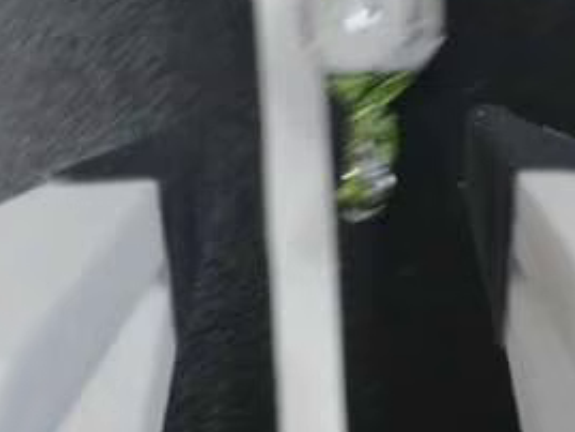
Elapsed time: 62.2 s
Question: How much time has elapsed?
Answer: The elapsed time is 62.2 s.

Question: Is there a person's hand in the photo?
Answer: No, no hand is visible.

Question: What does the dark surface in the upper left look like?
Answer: It is dark grey with fine, slightly streaky speckling.

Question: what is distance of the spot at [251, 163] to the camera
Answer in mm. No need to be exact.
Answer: roughly 215 millimeters

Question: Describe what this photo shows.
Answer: A blurry close-up shows pale gripper jaws with dark inner faces at the left and right edges. Between them, a long white strip runs from top to bottom, next to a shiny, whitish rounded object and a shiny green item. The background is dark grey and black.

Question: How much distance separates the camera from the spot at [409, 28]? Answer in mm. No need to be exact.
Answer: roughly 202 millimeters

